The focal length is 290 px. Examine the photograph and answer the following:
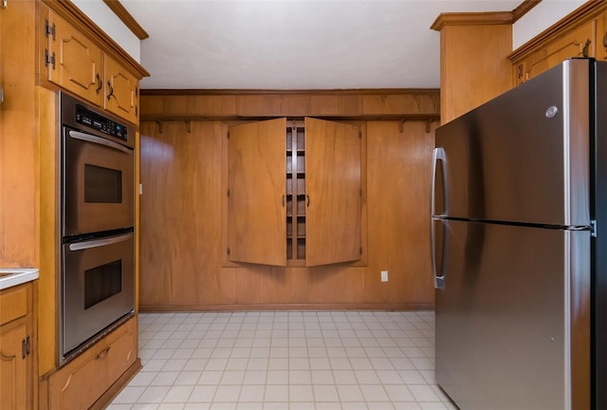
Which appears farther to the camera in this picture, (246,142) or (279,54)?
(246,142)

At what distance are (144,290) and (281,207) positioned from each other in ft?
6.07

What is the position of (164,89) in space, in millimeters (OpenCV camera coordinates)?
(-1490, -1236, 3082)

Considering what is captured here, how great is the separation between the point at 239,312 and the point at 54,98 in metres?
2.60

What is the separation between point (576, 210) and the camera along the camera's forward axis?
956mm

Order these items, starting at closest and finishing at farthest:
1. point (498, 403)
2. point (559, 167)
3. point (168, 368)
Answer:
point (559, 167)
point (498, 403)
point (168, 368)

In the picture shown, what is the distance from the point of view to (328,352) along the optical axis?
92.1 inches

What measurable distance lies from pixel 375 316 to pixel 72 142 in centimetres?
300

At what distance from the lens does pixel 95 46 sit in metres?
1.61

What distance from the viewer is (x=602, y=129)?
0.96 m

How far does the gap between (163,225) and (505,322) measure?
3213 mm

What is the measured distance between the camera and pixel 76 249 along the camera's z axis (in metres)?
1.43

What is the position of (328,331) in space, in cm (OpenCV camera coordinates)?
(24, 121, 274)

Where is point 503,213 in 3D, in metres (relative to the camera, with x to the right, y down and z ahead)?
(0.84, 0.03, 1.21)

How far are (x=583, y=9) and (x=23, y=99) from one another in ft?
8.75

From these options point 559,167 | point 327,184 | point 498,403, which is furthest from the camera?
point 327,184

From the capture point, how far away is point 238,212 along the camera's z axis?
10.3ft

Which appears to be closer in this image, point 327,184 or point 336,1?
point 336,1

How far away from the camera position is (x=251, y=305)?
3281mm

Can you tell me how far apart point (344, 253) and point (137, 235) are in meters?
2.01

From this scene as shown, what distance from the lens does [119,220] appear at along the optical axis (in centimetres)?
180

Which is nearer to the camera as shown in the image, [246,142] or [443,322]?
[443,322]

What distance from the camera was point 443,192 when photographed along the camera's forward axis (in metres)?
1.66
